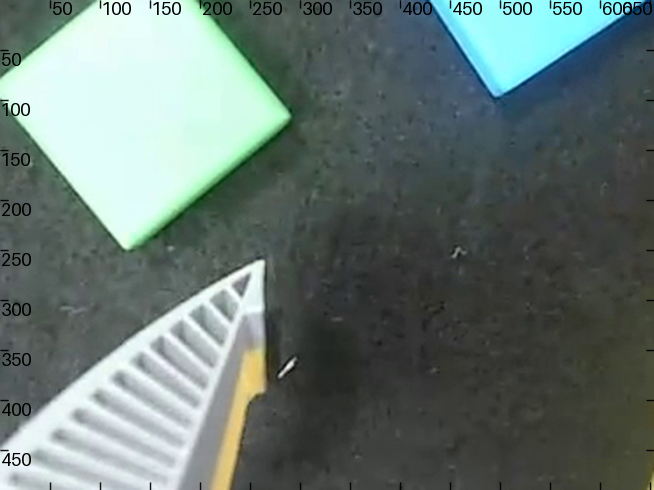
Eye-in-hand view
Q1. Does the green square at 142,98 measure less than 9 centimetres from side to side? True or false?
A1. True

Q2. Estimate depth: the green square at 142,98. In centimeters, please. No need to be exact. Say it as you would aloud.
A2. Thirteen centimetres

